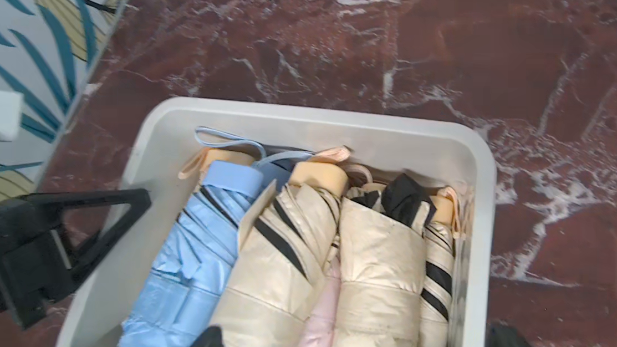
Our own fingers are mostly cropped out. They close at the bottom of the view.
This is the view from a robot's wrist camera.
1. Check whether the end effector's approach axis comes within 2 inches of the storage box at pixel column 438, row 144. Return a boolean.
False
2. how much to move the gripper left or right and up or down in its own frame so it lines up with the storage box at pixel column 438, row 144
Right by 6.0 centimetres, down by 4.7 centimetres
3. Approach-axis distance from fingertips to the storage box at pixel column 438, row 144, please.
18.9 centimetres
